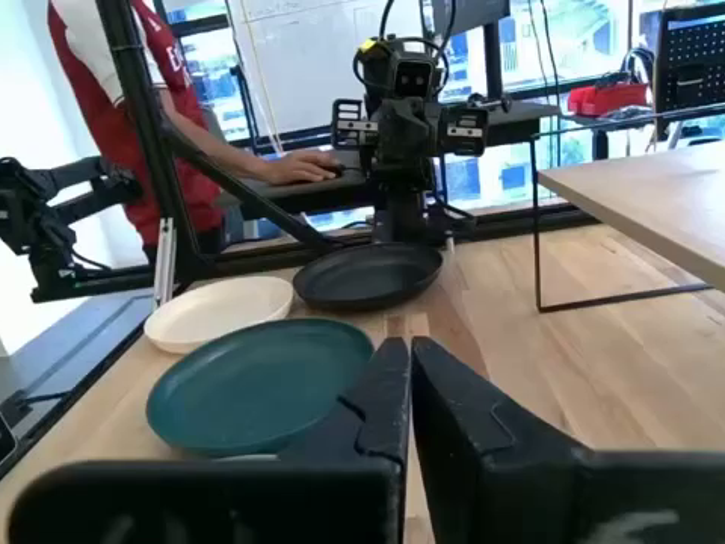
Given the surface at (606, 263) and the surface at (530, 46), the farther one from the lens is the surface at (530, 46).
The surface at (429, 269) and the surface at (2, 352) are 295 centimeters apart.
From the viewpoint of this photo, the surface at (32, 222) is 75 centimeters away.
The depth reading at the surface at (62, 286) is 81 centimeters.
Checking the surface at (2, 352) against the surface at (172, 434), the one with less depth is the surface at (172, 434).
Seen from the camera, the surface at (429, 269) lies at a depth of 64 centimeters.
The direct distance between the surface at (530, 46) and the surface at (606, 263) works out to 323 centimeters.
